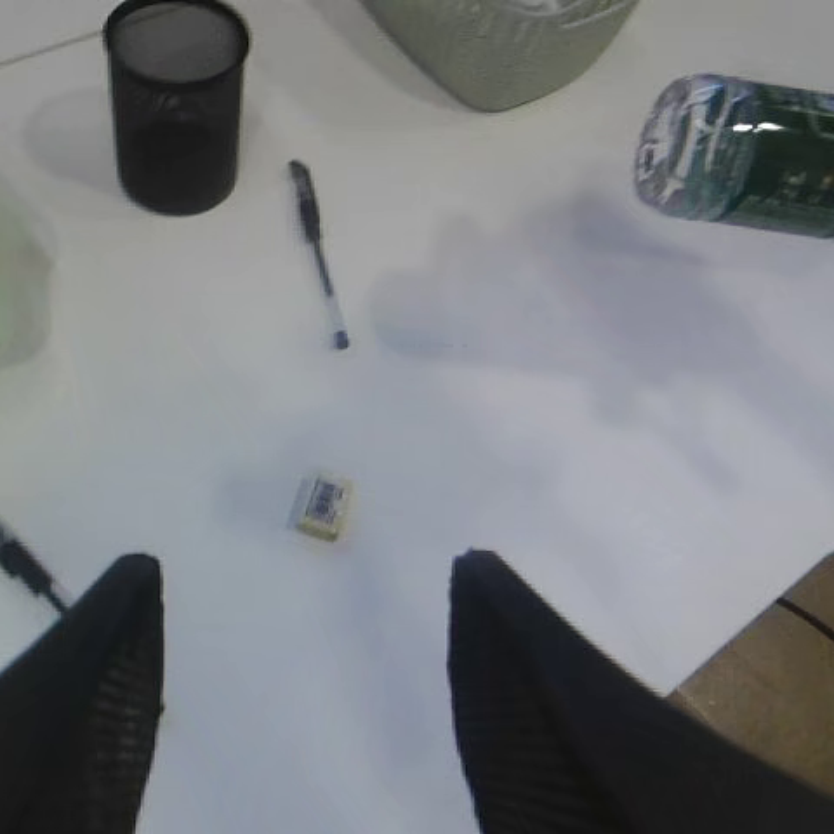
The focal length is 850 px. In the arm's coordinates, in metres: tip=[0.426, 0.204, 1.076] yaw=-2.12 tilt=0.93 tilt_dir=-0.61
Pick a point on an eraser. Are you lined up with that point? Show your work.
Eraser: at (322, 504)
Where the gripper would land if lowered vertically: (234, 829)
Gap right in the picture ≈ 0.038 m
Gap up in the picture ≈ 0.150 m
Picture right, in the arm's axes = (cos(yaw), sin(yaw)) = (cos(-2.12), sin(-2.12)) = (-0.522, -0.853)
Picture up, in the arm's axes = (-sin(yaw), cos(yaw)) = (0.853, -0.522)
Move = gap right × picture right + gap up × picture up = 0.038 × (-0.522, -0.853) + 0.150 × (0.853, -0.522) = (0.108, -0.111) m
Goal = tip + move = (0.426, 0.204) + (0.108, -0.111) = (0.534, 0.093) m
Length of the move = √(0.108² + (-0.111)²) = 0.155 m
Lined up (within 0.02 m)? 0.155 ≥ 0.02, so no
